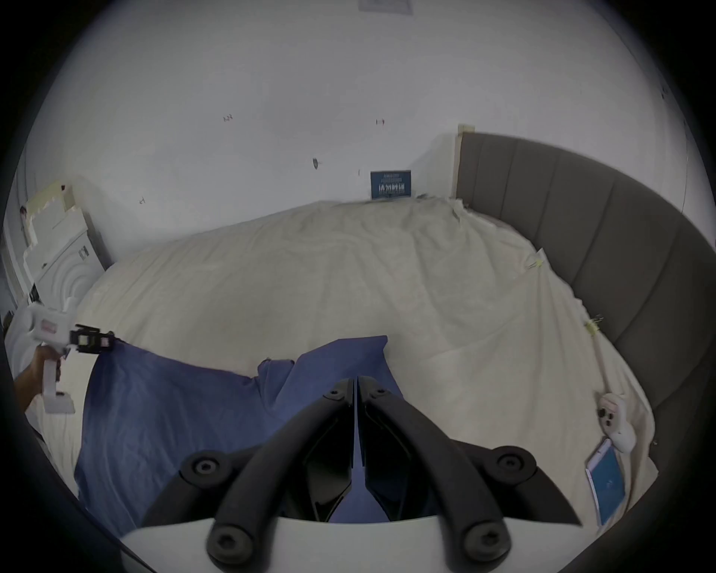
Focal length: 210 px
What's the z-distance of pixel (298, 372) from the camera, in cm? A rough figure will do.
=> I'd estimate 23 centimetres.
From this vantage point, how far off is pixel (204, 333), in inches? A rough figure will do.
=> 13 inches, roughly.
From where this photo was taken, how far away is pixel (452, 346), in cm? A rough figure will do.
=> 27 centimetres from the camera.
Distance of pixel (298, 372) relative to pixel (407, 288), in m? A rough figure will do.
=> That's roughly 0.23 metres.
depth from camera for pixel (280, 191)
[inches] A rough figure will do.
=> 32 inches from the camera.
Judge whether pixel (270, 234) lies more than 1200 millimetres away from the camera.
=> nope
